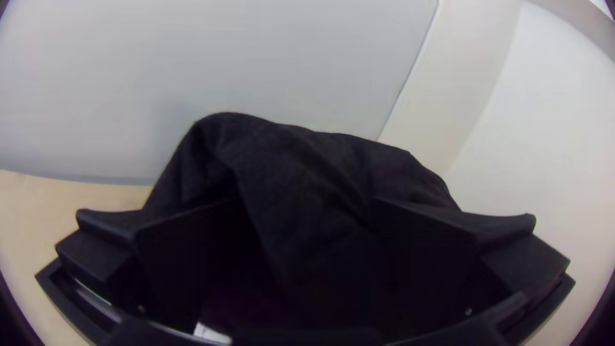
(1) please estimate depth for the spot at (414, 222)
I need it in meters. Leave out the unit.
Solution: 0.068
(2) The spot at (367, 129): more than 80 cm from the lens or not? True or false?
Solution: False.
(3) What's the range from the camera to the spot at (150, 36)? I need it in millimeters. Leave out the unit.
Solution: 223
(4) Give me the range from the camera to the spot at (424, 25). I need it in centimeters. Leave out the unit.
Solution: 44.7
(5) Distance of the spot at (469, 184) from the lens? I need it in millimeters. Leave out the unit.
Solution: 1095
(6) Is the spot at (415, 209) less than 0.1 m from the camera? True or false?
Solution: True.
